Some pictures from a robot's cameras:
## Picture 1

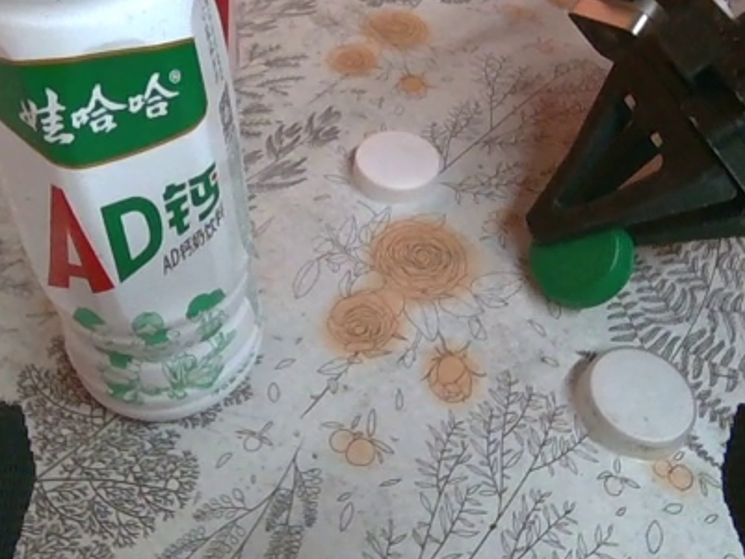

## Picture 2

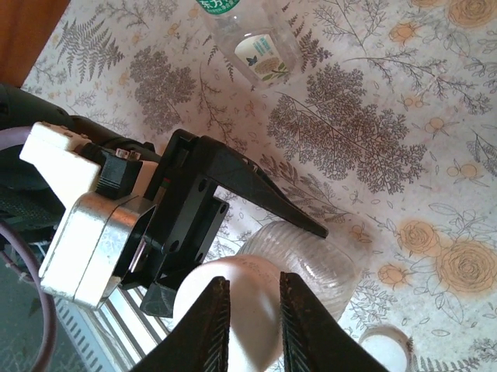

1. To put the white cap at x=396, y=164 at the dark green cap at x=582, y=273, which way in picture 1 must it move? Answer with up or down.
Down
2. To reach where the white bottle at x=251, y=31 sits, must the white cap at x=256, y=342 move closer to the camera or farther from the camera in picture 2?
Farther
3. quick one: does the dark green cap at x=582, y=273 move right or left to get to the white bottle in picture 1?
Left
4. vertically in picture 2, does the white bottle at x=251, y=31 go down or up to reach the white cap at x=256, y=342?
Down
